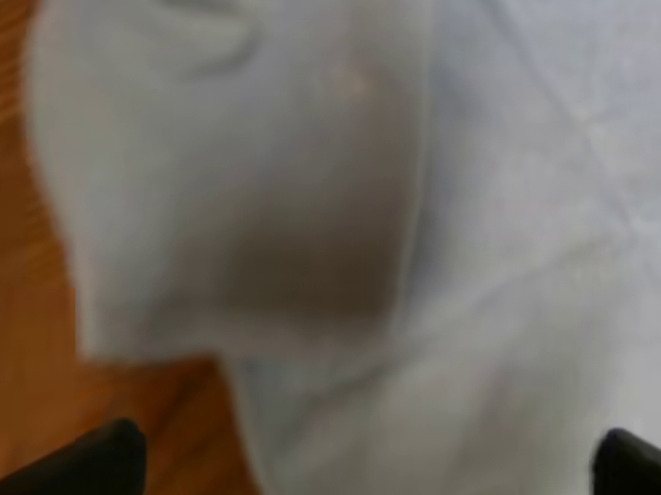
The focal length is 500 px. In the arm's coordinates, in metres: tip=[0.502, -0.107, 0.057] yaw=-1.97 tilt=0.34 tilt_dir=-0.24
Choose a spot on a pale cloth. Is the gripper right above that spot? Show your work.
Pale cloth: at (632, 294)
Where the gripper would land: (379, 358)
Gap right in the image ≈ 0.074 m
Gap up in the image ≈ 0.021 m
Image right, in the arm's axes = (cos(yaw), sin(yaw)) = (cos(-1.97), sin(-1.97)) = (-0.389, -0.921)
Image up, in the arm's axes = (-sin(yaw), cos(yaw)) = (0.921, -0.389)
Move = gap right · image right + gap up · image up = 0.074 · (-0.389, -0.921) + 0.021 · (0.921, -0.389) = (-0.009, -0.076) m
Target = tip + move = (0.502, -0.107) + (-0.009, -0.076) = (0.493, -0.183) m
Distance to move = √((-0.009)² + (-0.076)²) = 0.077 m
Lined up (within 0.02 m)? 0.077 ≥ 0.02, so no
